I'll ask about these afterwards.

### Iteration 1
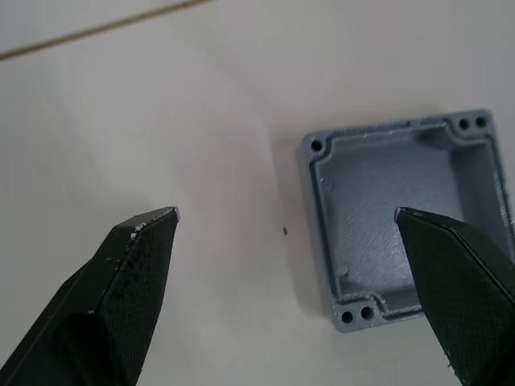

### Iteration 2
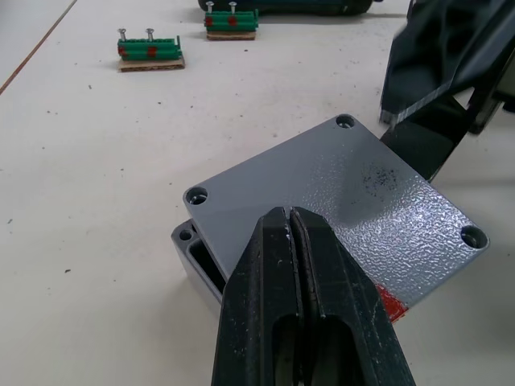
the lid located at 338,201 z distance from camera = 111 millimeters
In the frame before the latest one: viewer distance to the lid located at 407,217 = 95 millimeters
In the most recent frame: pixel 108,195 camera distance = 171 millimeters
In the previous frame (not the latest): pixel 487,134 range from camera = 127 millimeters
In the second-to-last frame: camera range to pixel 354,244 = 129 millimeters
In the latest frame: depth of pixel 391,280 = 94 millimeters
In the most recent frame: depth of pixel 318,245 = 75 millimeters
